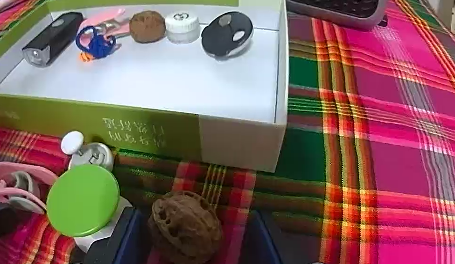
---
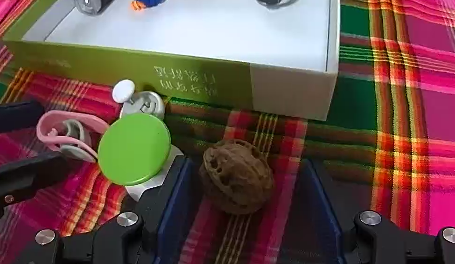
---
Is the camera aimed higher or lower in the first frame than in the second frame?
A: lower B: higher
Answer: B: higher
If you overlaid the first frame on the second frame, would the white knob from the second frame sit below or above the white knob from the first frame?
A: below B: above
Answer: B: above
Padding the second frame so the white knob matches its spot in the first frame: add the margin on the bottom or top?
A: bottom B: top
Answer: B: top
